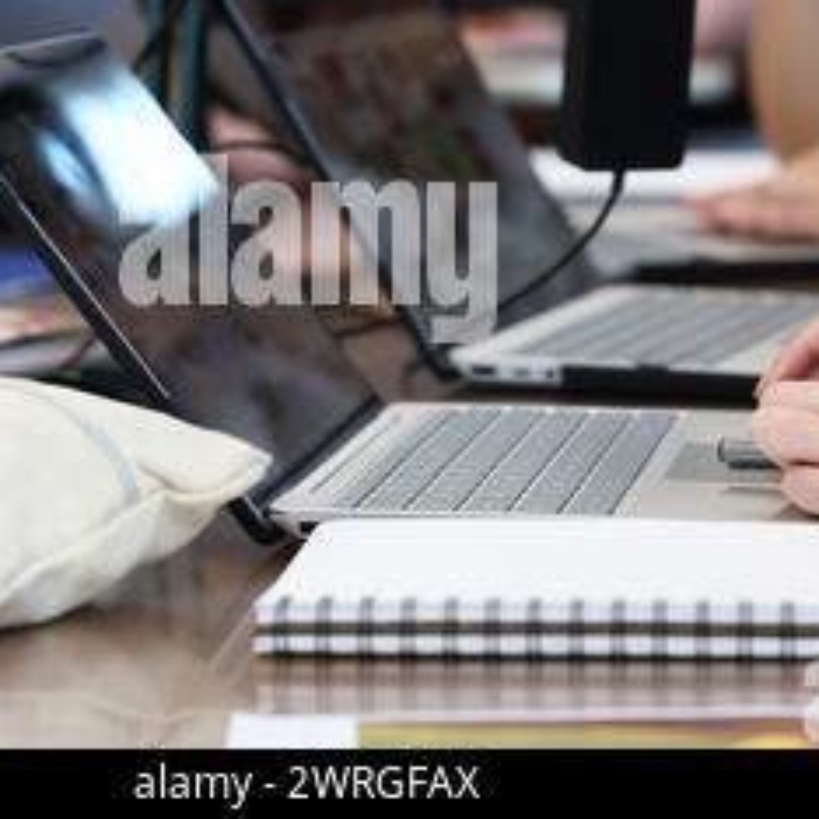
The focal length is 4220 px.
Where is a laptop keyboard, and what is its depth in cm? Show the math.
Pixel: (512, 463)
Endpoints: (344, 495), (666, 435)
Size in the image = sqrt((666 - 344)^2 + (495 - 435)^2) = 328 px
Physical size ≈ 13.2 cm
Depth = focal length * physical size / size in the image = 4220 * 13.2 / 328 = 169.8 cm
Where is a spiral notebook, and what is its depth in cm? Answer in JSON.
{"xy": [610, 596], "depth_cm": 144.7}
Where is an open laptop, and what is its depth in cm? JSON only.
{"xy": [281, 351], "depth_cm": 176.5}
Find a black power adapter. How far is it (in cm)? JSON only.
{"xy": [628, 64], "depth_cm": 179.2}
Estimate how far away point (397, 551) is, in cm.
149.8
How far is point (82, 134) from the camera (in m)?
1.716
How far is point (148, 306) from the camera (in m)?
1.663
